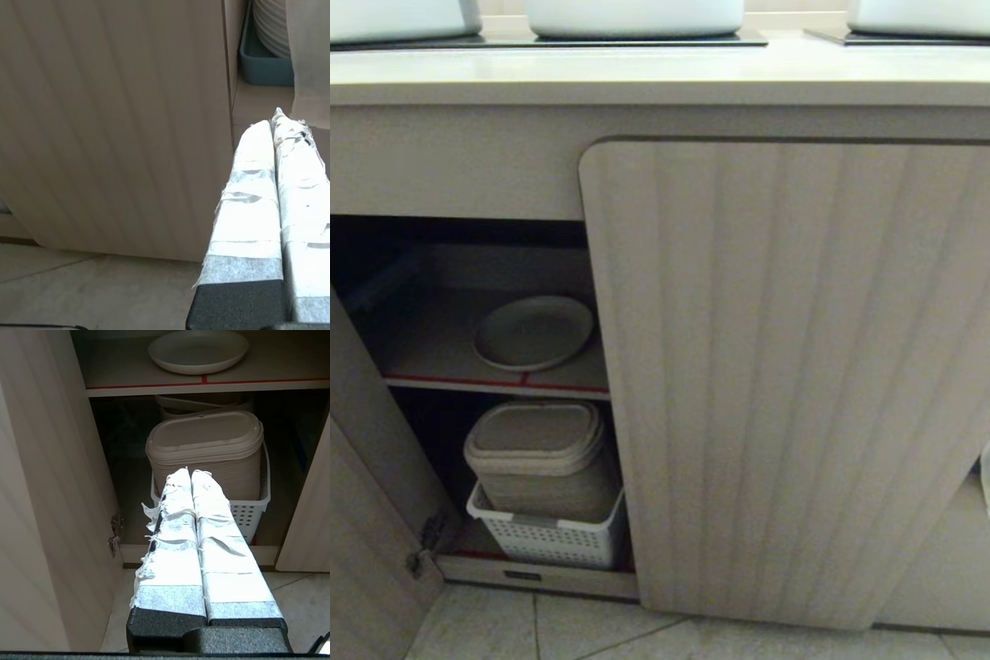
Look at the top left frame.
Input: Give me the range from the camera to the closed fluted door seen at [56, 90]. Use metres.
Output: About 0.471 metres.
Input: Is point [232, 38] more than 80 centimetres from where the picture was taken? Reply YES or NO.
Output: NO.
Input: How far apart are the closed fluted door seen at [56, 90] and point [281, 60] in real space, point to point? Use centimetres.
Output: About 26.4 centimetres.
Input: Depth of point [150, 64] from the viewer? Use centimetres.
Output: About 40.3 centimetres.
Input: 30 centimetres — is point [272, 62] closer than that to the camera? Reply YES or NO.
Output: NO.
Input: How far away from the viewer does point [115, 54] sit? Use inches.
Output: About 15.9 inches.
